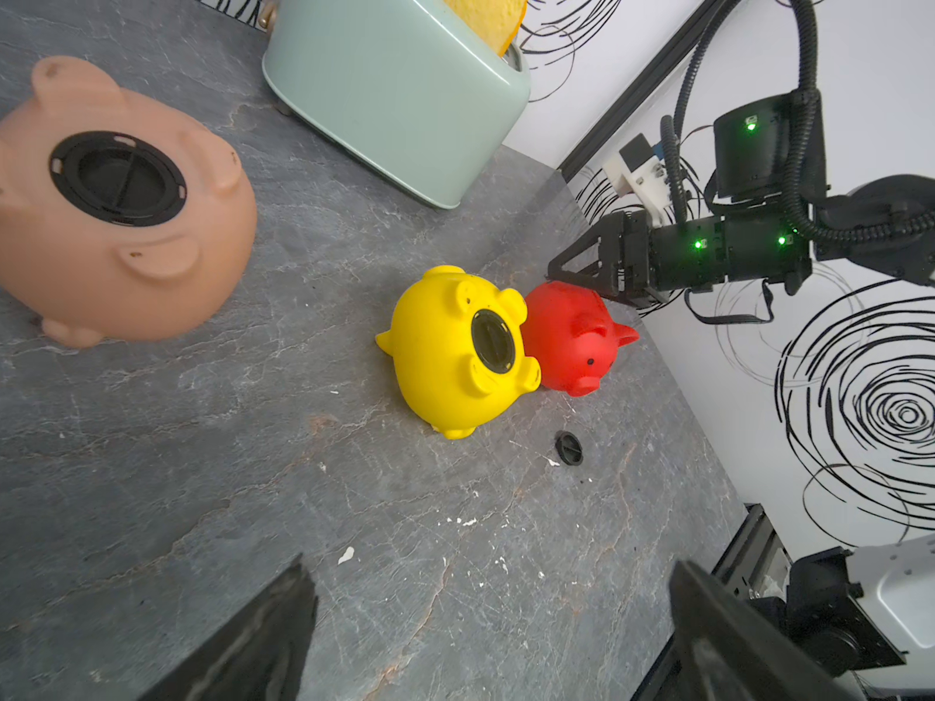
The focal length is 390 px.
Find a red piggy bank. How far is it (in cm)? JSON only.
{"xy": [573, 337], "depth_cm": 37.7}
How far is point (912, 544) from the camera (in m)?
0.338
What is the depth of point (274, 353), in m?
0.275
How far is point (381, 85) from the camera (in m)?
0.360
